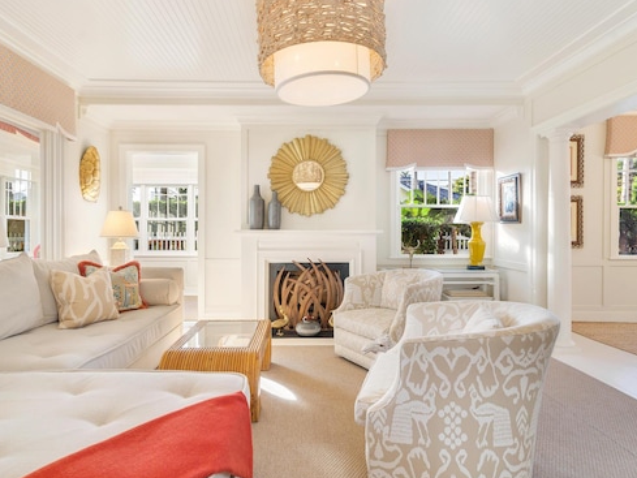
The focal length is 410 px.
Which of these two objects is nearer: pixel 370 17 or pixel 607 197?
pixel 370 17

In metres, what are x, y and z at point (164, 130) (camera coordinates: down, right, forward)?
(-1.36, -1.94, 5.10)

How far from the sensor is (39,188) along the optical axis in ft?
12.2

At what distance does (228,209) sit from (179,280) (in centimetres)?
159

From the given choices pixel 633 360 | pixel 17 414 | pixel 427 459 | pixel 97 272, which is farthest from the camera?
pixel 633 360

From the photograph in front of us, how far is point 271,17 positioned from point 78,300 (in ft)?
7.35

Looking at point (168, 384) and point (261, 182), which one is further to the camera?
point (261, 182)

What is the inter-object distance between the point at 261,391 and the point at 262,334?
1.31 feet

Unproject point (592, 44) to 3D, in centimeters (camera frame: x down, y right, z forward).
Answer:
(-150, 211, 315)

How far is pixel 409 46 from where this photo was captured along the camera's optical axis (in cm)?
323

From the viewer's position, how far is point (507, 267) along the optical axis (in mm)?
4730

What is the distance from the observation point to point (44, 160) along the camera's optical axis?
12.3 feet

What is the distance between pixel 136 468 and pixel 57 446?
31cm

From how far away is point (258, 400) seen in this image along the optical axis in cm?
249

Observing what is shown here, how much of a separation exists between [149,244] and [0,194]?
358 cm

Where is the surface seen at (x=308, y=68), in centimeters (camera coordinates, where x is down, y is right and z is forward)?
(-89, -6, 211)

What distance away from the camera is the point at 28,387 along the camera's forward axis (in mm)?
1677

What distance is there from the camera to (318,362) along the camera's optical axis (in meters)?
3.61

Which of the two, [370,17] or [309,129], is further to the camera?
[309,129]

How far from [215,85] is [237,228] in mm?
1741

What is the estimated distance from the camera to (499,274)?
4.79 metres

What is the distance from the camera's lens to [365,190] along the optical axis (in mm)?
4664

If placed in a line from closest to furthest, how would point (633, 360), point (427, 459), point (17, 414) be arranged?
point (17, 414), point (427, 459), point (633, 360)
